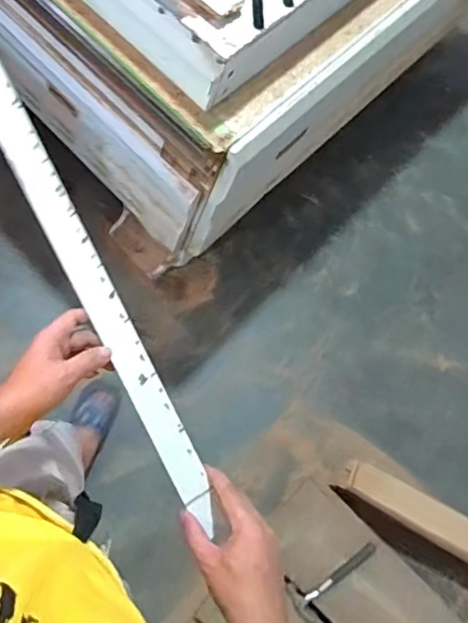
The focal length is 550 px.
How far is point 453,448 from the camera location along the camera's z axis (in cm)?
175.3

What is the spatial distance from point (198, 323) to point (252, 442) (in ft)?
1.201

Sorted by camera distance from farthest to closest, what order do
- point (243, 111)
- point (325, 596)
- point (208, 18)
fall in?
1. point (325, 596)
2. point (243, 111)
3. point (208, 18)

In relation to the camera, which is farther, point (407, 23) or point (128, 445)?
point (128, 445)

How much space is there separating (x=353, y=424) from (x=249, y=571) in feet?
3.995

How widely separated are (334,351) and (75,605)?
138.1 cm

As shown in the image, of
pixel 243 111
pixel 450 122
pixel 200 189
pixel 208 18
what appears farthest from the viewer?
pixel 450 122

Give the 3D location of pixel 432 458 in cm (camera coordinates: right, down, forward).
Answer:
(54.2, 39.8, 177.1)

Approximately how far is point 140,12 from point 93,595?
91.3 centimetres

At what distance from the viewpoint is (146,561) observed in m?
1.442

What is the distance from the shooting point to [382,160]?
1.938 m

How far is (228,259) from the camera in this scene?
67.12 inches

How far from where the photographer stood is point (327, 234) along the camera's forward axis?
1847mm

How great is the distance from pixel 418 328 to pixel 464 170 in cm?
55.2

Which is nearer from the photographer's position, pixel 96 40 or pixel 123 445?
pixel 96 40

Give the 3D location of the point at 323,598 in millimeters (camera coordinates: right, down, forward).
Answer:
(181, 631, 1407)

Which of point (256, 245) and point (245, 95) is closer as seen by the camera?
point (245, 95)

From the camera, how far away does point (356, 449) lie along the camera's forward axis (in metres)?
1.683

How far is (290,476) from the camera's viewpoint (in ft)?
5.220

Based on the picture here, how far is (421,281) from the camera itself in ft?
6.032

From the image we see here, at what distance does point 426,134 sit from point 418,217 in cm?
30.7

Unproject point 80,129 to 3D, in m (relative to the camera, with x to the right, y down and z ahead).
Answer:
(-0.396, -0.473, 1.320)

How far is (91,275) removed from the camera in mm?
640
